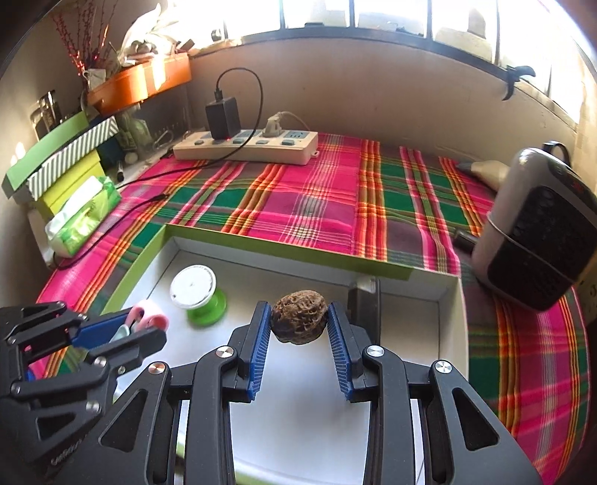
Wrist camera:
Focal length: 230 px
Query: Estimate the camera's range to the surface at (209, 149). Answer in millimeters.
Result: 326 mm
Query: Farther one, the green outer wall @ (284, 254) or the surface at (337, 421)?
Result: the green outer wall @ (284, 254)
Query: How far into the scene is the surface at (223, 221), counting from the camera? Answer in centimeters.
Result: 22.8 cm
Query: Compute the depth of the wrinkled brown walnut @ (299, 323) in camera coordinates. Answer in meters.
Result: 0.105 m
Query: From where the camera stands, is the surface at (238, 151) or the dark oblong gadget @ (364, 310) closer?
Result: the dark oblong gadget @ (364, 310)
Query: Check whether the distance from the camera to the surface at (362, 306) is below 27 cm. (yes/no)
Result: yes
